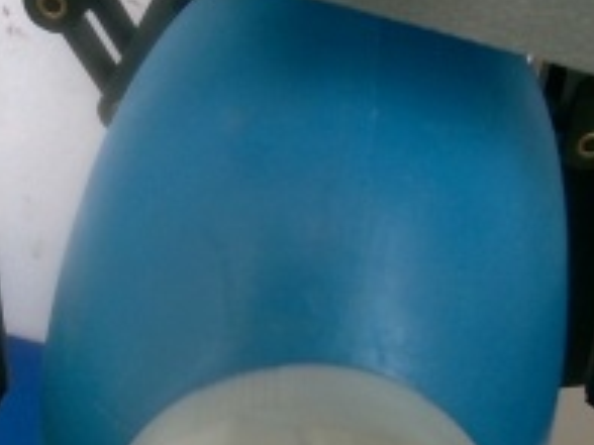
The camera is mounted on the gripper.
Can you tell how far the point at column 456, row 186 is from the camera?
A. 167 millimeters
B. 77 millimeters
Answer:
B
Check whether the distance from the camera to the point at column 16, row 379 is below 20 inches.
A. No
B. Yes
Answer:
B
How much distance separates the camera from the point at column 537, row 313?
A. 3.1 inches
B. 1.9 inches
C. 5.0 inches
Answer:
A
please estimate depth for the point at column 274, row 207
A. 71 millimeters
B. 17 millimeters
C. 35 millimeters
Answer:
A
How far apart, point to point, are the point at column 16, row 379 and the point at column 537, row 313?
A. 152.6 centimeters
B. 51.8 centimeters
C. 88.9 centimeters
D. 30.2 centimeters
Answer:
D
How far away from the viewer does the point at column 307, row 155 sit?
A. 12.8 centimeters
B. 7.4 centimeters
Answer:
B
